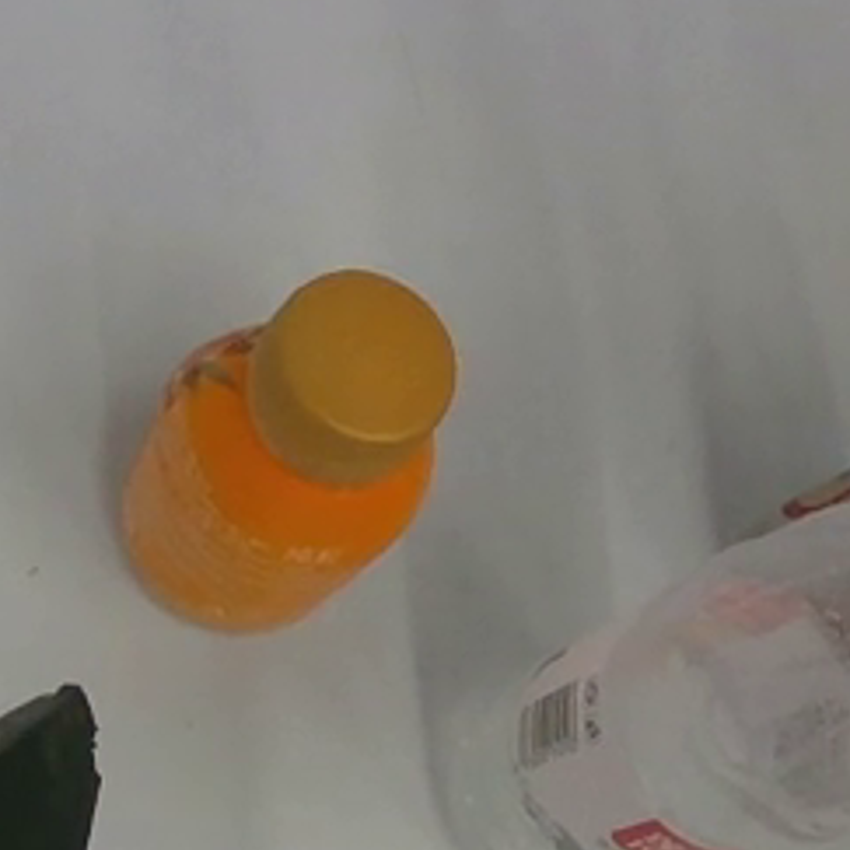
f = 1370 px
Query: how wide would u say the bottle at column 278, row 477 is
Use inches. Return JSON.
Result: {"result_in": 2.3}
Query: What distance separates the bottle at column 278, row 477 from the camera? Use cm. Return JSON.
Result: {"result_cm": 29.0}
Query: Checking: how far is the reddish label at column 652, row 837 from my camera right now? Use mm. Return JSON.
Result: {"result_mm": 293}
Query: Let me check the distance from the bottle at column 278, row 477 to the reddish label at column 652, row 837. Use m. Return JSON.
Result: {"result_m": 0.111}
